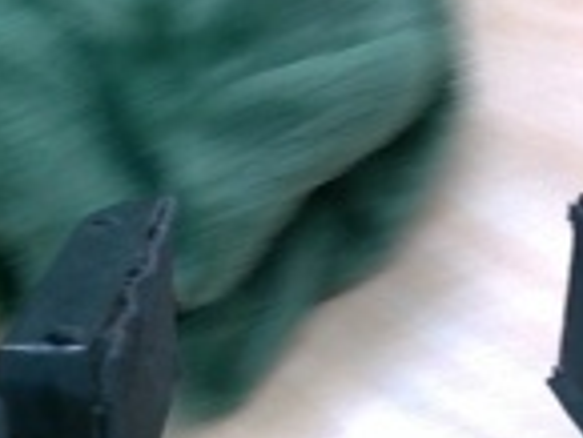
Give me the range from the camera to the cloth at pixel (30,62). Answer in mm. 154 millimetres
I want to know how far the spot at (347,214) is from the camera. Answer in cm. 16.8 centimetres
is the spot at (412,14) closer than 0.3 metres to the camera yep
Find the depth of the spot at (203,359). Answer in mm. 159 millimetres
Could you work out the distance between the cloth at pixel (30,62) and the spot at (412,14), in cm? 6.8 centimetres
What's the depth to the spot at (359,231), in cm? 16.8 centimetres
